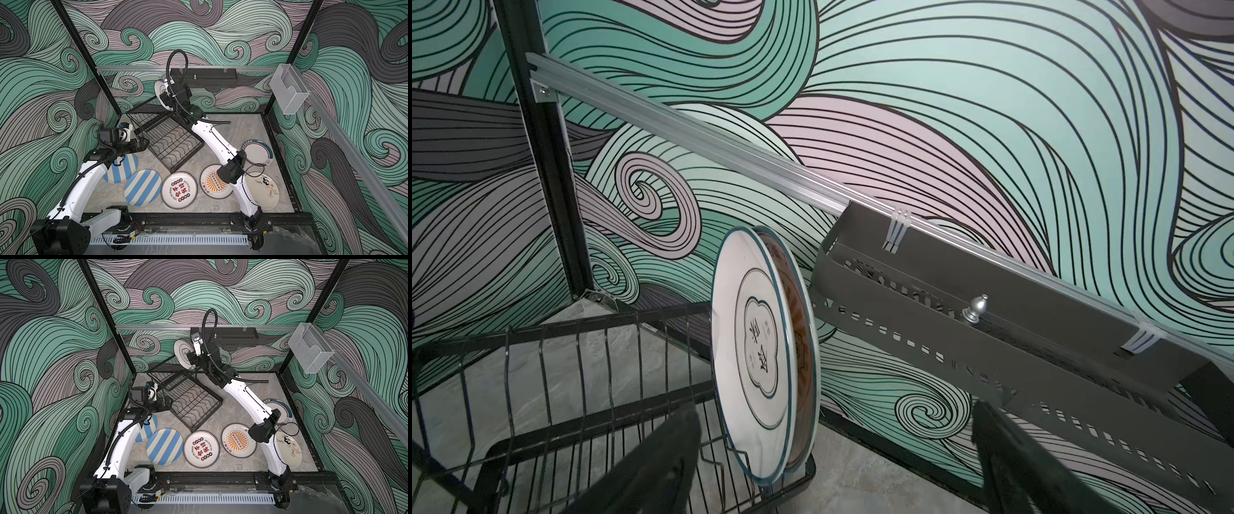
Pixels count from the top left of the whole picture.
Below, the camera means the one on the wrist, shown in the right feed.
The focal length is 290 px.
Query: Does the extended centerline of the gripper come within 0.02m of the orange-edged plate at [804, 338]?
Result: no
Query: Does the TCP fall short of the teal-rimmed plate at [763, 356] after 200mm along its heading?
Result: no
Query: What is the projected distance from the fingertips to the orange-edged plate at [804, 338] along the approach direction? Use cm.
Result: about 8.5cm
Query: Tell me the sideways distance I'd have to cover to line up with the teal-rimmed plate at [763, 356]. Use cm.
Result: 6.2cm left
